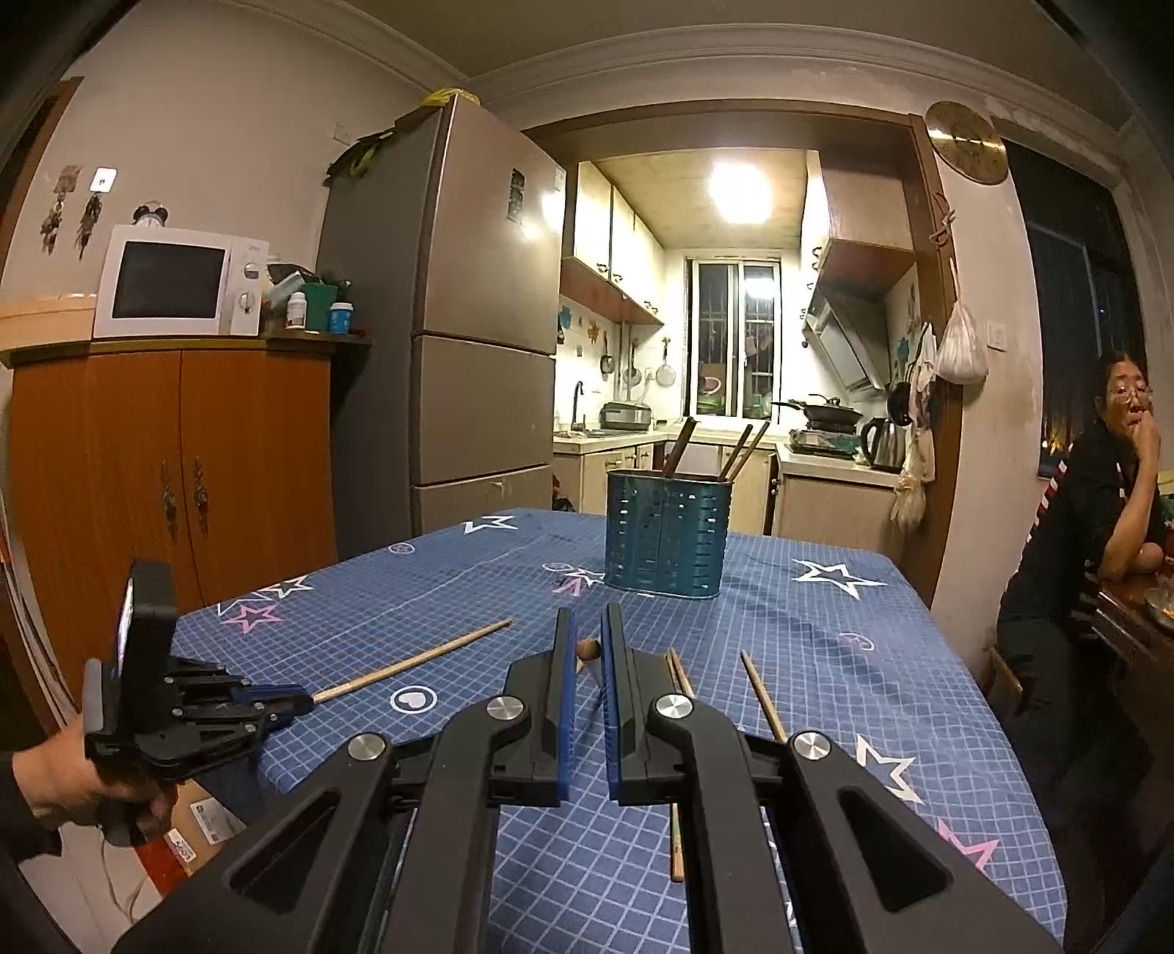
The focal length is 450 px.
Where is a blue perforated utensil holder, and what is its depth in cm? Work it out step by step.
Pixel: (666, 525)
Edges: (606, 528), (725, 539)
Span in the image = √((725 - 606)² + (539 - 528)²) = 120 px
Actual span ≈ 14.3 cm
Distance from the camera = focal length · actual span / span in the image = 450 · 14.3 / 120 = 53.6 cm
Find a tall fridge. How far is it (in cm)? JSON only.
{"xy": [446, 240], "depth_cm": 90.1}
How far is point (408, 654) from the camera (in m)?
0.364
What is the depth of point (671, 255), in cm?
326.5
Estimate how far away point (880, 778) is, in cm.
20.2
